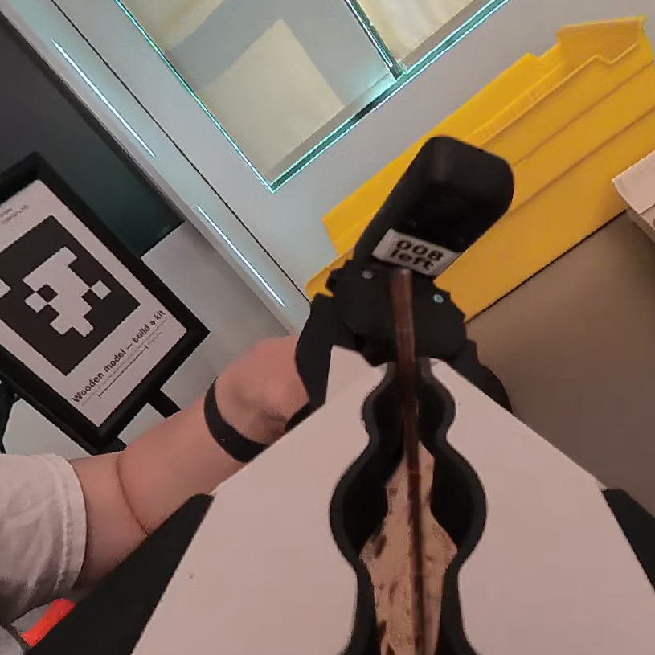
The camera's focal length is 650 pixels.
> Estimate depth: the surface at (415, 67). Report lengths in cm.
275 centimetres
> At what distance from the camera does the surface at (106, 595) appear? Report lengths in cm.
8 centimetres
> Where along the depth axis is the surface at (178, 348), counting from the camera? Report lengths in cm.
98 centimetres
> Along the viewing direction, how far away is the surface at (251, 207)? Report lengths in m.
2.96 metres
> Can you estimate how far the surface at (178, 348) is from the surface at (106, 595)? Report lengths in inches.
36 inches
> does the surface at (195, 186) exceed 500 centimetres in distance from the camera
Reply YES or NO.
NO
